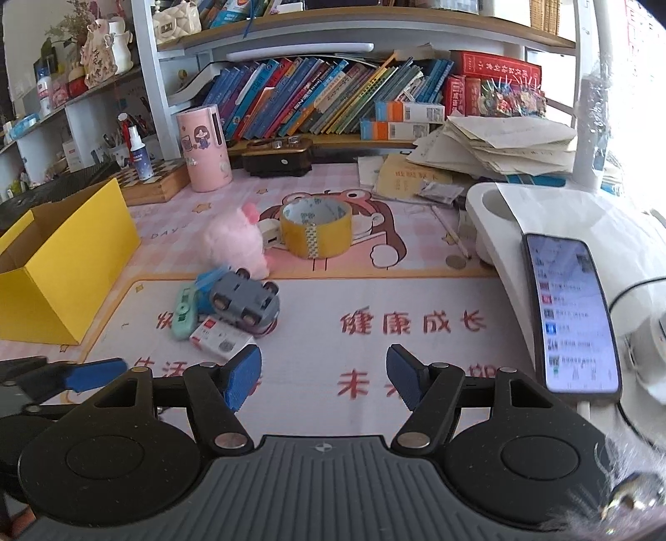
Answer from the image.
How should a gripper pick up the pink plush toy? Gently, with a light squeeze around its body.
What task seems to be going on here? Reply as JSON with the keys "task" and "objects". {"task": "tidying or sorting small items on a desk", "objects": ["toy car", "pink plush toy", "roll of tape", "open box"]}
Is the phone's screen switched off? No, it's lit.
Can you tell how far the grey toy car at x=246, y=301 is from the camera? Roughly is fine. ~257 mm
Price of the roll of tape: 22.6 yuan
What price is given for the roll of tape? The roll of tape is priced at 22.6 yuan.
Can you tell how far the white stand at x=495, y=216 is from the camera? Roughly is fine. ~281 mm
